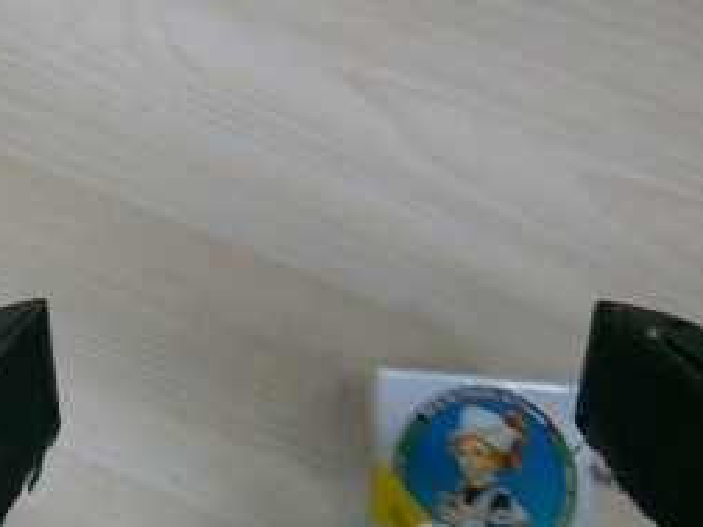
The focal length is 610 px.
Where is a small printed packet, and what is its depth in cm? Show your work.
Location: (481, 508)
Edges: (369, 474), (591, 494)
Size in pixels = sqrt((591 - 369)^2 + (494 - 474)^2) = 223 px
Actual size ≈ 4.6 cm
Depth = focal length * actual size / size in pixels = 610 * 4.6 / 223 = 12.6 cm
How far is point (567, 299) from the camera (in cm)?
19.6
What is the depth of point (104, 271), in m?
0.197
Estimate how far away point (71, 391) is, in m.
0.191
